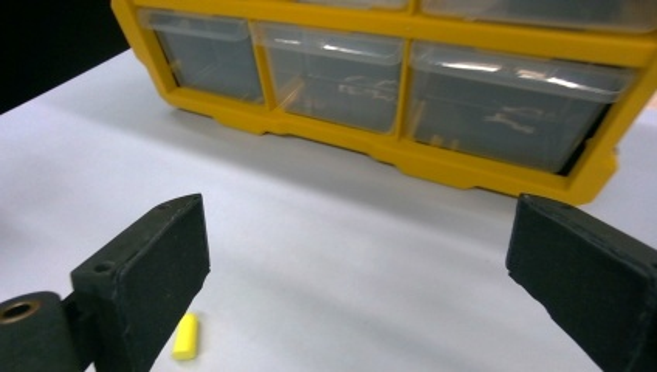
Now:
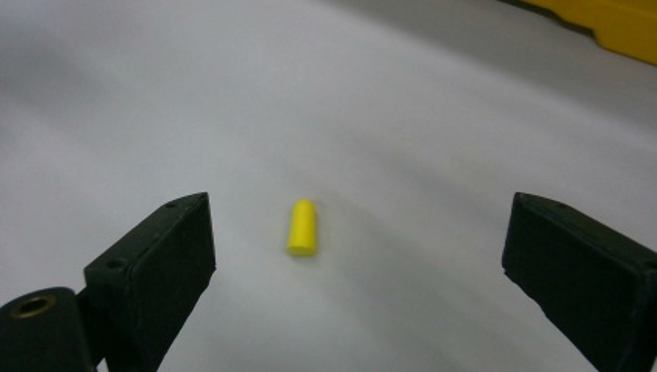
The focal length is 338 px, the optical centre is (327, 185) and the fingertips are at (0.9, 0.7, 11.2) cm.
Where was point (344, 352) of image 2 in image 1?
out of view
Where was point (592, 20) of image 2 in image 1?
[392, 159]
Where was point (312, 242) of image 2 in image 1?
[194, 347]
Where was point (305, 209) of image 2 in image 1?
[190, 321]
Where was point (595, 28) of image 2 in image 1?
[396, 163]
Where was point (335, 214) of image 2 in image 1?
[216, 320]
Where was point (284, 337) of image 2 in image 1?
out of view
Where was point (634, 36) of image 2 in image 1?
[416, 167]
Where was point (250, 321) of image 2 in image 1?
out of view
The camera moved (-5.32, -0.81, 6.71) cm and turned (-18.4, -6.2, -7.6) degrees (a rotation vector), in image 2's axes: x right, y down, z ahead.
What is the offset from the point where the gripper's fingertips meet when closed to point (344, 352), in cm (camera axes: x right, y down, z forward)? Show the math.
Same point in image 1: out of view, so can't triangulate
Depth by eye: about 12.8 cm
Right of the camera = (x - centre x) * depth / focal length = (344 - 327) * 12.8 / 338 = 0.6 cm
Down from the camera = (y - centre y) * depth / focal length = (352 - 185) * 12.8 / 338 = 6.3 cm
Offset = (right, down, depth) - fingertips = (0.6, 6.3, 12.8) - (0.9, 0.7, 11.2) = (-0.3, 5.6, 1.6) cm
Would the fingertips close on that exact spot? no
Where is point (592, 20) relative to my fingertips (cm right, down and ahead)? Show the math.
Same point in image 1: (392, 159)
Lens distortion: small
With the camera's turn undone = (392, 159) rotated by (18.4, 6.2, 7.6) degrees = (449, 53)
Disparity in x = 449 - 592 = -143 px
Pixels from centre = 449 - 327 = 122 px
Depth = (focal length * move right - pixels from centre * move ahead) / disparity = (338 * (-5.32) - 122 * 6.71) / (-143) = (-1798.16 - 818.62) / (-143) = -2616.78 / (-143) = 18.3 cm
Right of the camera: about 14.5 cm
Down from the camera: about -9.0 cm
Offset = (right, down, depth) - fingertips = (14.5, -9.0, 18.3) - (0.9, 0.7, 11.2) = (13.6, -9.7, 7.1) cm
Would the fingertips close on that exact spot? no
